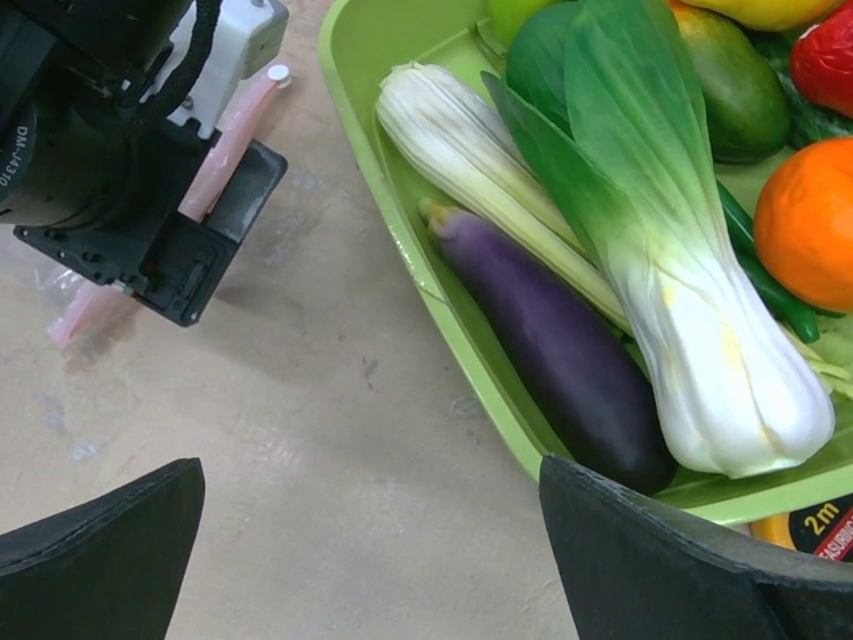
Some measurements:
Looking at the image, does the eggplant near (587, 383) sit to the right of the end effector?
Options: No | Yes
Yes
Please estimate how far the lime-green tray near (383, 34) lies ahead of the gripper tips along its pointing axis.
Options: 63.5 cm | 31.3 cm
31.3 cm
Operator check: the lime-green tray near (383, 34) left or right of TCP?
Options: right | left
right
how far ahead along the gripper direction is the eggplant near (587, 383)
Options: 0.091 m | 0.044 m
0.091 m
